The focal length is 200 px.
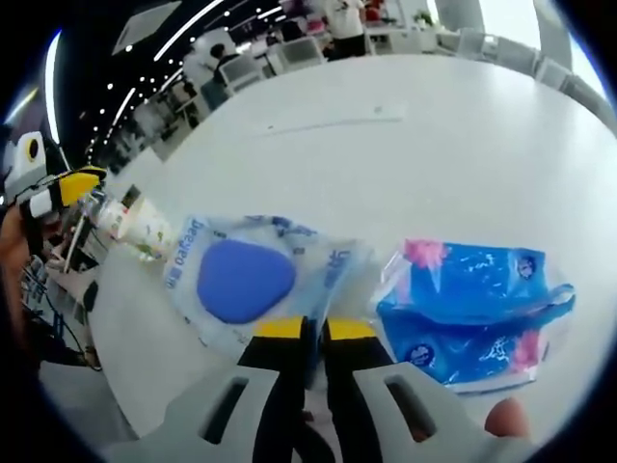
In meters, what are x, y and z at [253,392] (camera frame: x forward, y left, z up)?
(0.048, 0.019, -0.053)

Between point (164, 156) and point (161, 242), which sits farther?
point (164, 156)

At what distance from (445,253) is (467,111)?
26.7cm

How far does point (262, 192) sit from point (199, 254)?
10.4cm

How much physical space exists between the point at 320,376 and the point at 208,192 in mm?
293

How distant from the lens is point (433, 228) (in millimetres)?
144

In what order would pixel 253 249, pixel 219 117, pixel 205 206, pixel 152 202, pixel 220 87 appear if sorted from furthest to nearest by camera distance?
pixel 220 87 > pixel 219 117 > pixel 152 202 > pixel 205 206 > pixel 253 249

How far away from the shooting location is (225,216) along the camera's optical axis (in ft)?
0.782

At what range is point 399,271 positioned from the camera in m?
0.109

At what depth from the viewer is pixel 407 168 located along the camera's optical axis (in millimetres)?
187

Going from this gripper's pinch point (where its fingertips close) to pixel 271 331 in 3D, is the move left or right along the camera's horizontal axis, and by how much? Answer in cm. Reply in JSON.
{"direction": "left", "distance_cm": 3.1}

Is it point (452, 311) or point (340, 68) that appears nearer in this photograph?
point (452, 311)

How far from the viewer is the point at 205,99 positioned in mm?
2524

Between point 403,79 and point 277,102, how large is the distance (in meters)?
0.314

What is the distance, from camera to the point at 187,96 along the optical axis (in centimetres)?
339.5

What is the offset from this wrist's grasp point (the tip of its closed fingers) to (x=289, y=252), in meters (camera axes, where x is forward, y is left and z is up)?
(0.030, 0.029, 0.036)

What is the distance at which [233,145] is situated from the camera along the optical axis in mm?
367

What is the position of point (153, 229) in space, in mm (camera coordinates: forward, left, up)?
(202, 201, -2)

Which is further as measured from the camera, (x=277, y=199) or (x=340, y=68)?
(x=340, y=68)

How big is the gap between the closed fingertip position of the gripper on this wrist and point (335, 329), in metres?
0.040

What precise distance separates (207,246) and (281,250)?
94 millimetres

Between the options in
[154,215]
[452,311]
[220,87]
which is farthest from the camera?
[220,87]

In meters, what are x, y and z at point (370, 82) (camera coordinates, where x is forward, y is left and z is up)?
(0.362, -0.130, 0.326)

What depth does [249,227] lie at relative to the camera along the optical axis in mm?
192

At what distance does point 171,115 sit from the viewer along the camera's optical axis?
3.579m

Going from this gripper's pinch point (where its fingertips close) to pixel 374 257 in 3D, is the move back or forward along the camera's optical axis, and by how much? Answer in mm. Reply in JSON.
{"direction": "forward", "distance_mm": 19}

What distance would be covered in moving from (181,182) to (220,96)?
3.140 meters
